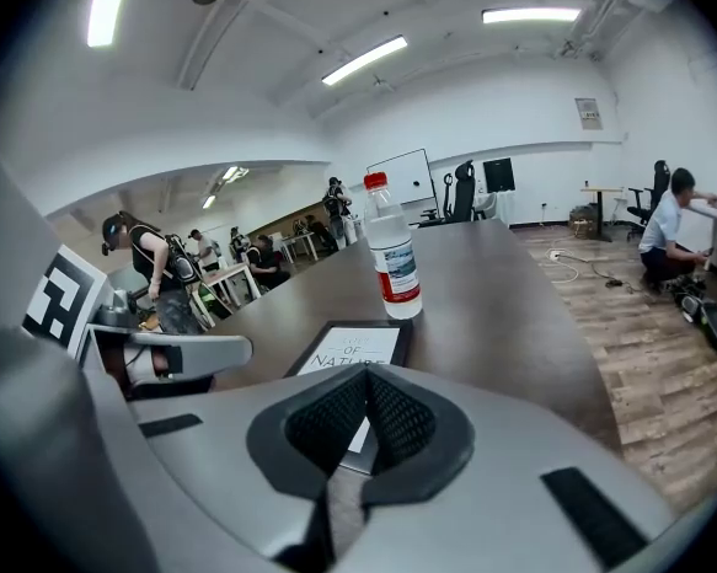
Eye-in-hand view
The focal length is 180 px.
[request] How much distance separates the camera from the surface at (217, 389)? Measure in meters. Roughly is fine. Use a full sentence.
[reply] Looking through the camera, the surface at (217, 389) is about 0.25 meters away.
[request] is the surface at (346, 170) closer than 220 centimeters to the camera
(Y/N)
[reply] N.
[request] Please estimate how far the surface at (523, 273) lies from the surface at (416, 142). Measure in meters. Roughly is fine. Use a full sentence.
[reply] distance from the surface at (523, 273) to the surface at (416, 142) is roughly 3.69 meters
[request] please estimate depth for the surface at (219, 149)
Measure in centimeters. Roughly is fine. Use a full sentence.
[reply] In camera coordinates, the surface at (219, 149) has a depth of 181 centimeters.
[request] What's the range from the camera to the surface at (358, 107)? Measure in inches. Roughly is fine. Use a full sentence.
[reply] In camera coordinates, the surface at (358, 107) has a depth of 114 inches.
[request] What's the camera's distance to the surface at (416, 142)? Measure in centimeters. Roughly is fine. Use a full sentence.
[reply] The camera is separated from the surface at (416, 142) by 277 centimeters.
